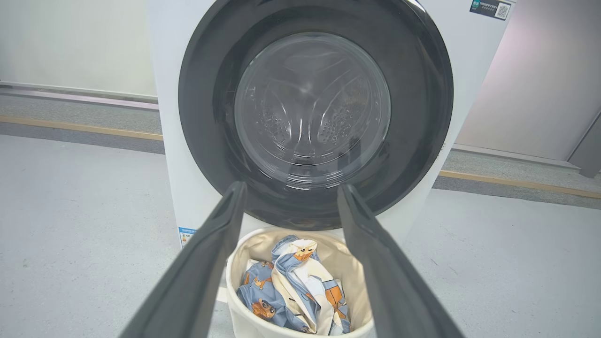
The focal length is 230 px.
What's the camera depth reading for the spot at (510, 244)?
917 millimeters
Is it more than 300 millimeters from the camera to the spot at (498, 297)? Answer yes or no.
yes
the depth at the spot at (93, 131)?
1189 millimeters
